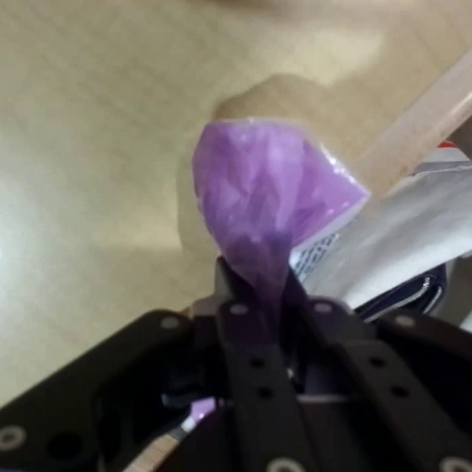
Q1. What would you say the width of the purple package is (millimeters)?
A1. around 47 mm

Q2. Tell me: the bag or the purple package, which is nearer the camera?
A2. the purple package

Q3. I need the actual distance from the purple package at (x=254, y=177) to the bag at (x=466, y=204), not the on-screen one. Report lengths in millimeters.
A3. around 202 mm

